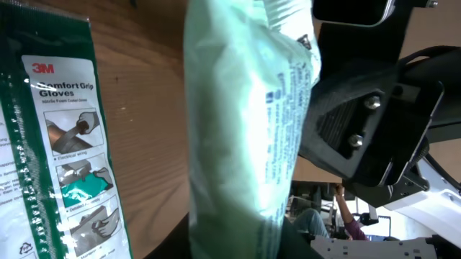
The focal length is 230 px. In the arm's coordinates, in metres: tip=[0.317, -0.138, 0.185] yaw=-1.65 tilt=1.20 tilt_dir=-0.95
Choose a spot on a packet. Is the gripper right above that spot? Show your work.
Packet: pixel (63, 223)
Spot straight below the gripper: (14, 191)
Gap right in the image ≈ 0.036 m
Gap up in the image ≈ -0.029 m
Image right, in the arm's axes = (cos(yaw), sin(yaw)) = (cos(-1.65), sin(-1.65)) = (-0.079, -0.997)
Image up, in the arm's axes = (-sin(yaw), cos(yaw)) = (0.997, -0.079)
Move = gap right × image right + gap up × image up = 0.036 × (-0.079, -0.997) + (-0.029) × (0.997, -0.079) = (-0.032, -0.034) m
Goal = tip + move = (0.317, -0.138) + (-0.032, -0.034) = (0.285, -0.172) m
Length of the move = √((-0.032)² + (-0.034)²) = 0.047 m
Lined up (within 0.02 m)? 0.047 ≥ 0.02, so no
